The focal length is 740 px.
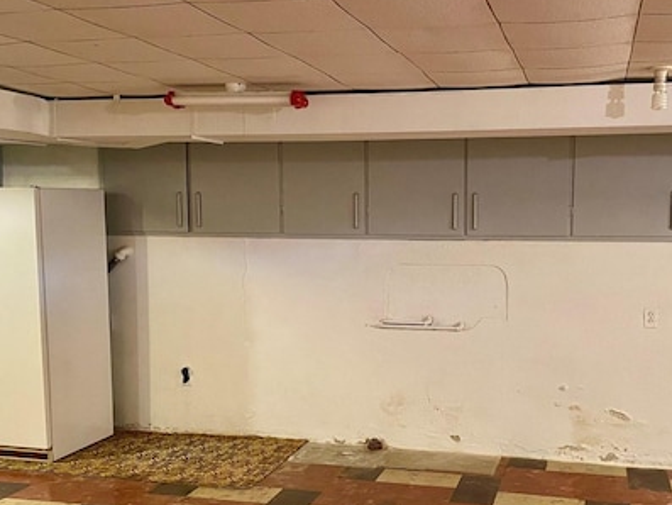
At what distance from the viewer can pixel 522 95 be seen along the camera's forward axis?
389cm

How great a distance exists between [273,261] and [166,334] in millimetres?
1002

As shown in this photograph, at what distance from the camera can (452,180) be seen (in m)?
4.81

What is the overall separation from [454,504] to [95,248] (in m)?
3.00

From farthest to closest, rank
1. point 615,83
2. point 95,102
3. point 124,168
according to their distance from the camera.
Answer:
1. point 124,168
2. point 95,102
3. point 615,83

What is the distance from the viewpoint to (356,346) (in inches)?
200

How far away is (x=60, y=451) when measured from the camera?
4929 mm

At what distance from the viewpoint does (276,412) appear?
5.29m

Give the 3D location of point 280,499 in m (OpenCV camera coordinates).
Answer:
(-0.32, 1.41, 4.17)

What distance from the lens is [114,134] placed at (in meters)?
4.57

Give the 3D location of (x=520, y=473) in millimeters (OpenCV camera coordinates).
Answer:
(1146, 1374, 4429)

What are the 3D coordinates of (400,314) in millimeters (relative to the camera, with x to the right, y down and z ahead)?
(440, 421, 4984)

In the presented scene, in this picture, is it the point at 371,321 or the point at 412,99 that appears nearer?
the point at 412,99

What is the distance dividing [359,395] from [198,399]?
1.22 meters

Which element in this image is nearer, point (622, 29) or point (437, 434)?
point (622, 29)

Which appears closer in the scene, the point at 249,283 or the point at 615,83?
the point at 615,83

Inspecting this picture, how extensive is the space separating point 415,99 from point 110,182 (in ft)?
8.55

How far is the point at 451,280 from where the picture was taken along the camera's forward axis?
4.86 m

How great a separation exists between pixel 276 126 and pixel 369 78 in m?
0.74

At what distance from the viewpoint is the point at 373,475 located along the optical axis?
4509 mm

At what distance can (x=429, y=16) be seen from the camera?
2.65 meters

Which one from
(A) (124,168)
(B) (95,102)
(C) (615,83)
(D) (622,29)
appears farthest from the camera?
(A) (124,168)

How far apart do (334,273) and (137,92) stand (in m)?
1.70
